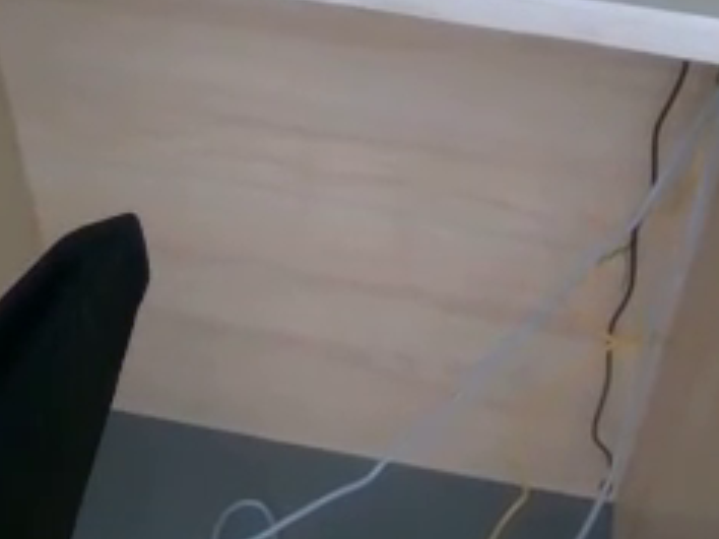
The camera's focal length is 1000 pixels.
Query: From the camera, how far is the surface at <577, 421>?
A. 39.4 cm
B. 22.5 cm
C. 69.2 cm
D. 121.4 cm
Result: D
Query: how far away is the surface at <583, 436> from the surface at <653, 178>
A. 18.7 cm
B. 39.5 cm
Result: B
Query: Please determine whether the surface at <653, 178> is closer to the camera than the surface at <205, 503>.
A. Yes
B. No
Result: A
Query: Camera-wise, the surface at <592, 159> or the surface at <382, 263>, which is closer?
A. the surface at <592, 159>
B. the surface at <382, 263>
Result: A
